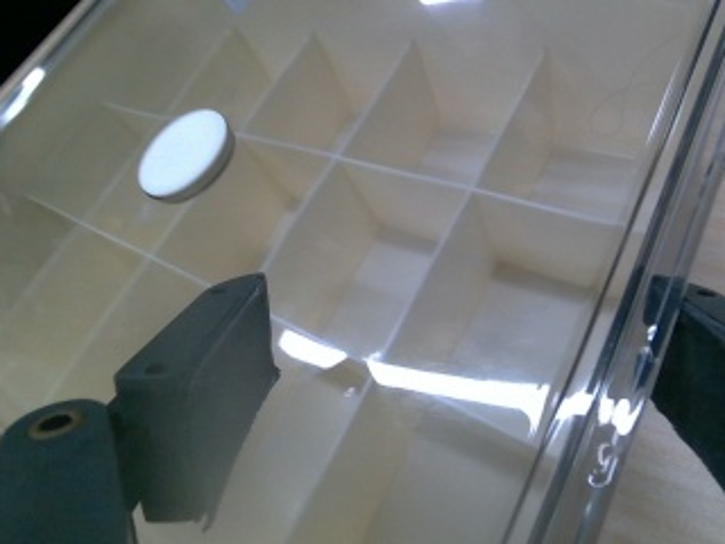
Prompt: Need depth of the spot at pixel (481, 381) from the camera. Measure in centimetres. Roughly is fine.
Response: I'd say 17 centimetres.

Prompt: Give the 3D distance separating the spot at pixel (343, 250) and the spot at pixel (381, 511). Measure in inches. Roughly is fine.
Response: Just about 4 inches.

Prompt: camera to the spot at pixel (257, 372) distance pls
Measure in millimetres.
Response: Its depth is about 92 millimetres.

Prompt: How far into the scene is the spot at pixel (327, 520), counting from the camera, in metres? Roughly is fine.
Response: Close to 0.14 metres.

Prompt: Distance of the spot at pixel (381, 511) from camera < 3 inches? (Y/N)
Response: N

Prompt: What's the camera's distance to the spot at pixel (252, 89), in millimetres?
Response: Roughly 277 millimetres.

